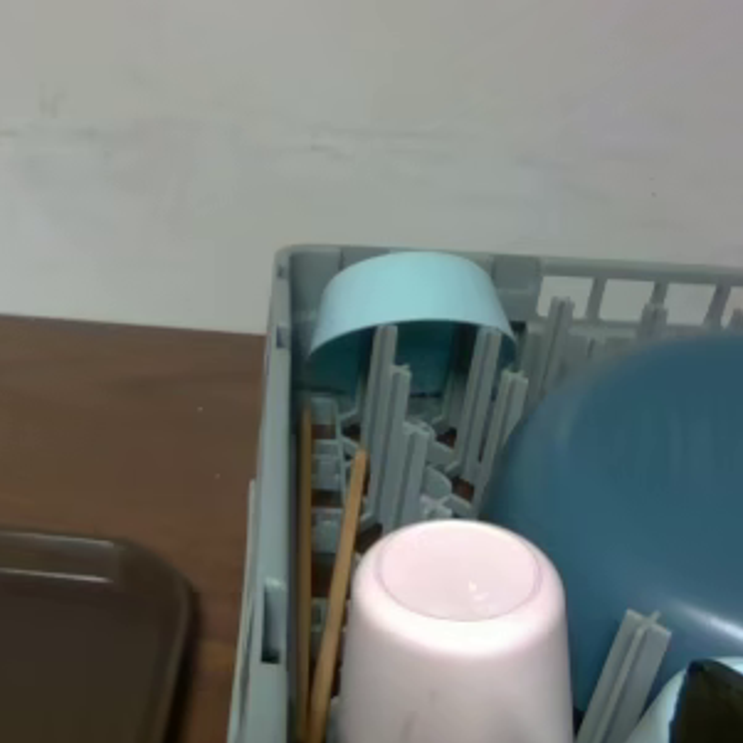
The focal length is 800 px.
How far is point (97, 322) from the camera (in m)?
0.628
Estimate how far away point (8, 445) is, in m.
0.464
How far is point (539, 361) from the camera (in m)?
0.488
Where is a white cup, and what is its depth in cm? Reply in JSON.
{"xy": [457, 680], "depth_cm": 19.8}
